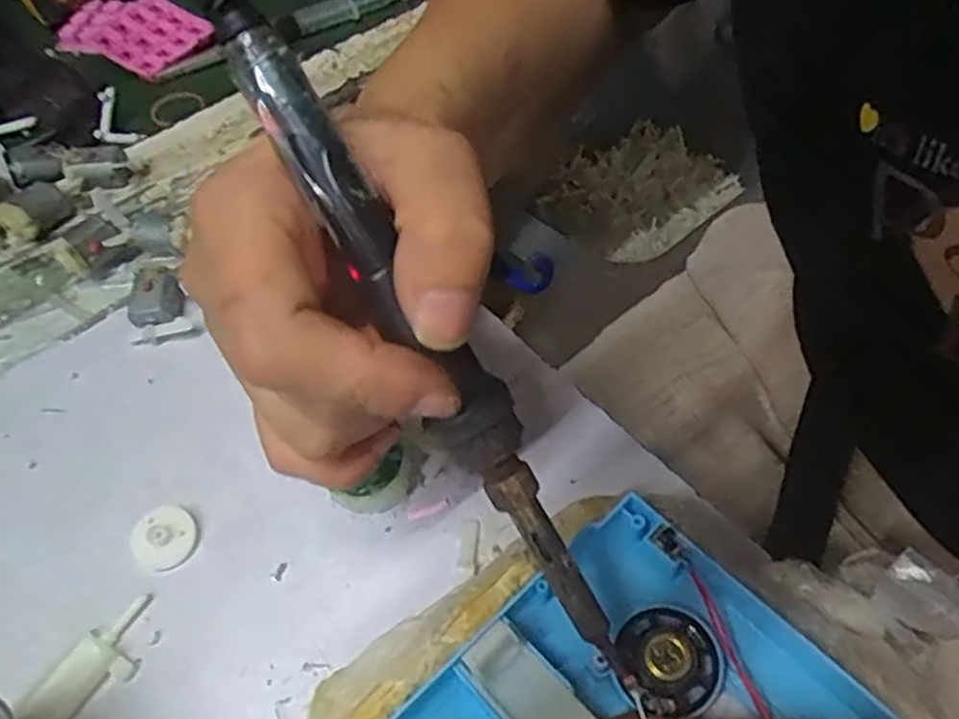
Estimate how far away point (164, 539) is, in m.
0.27
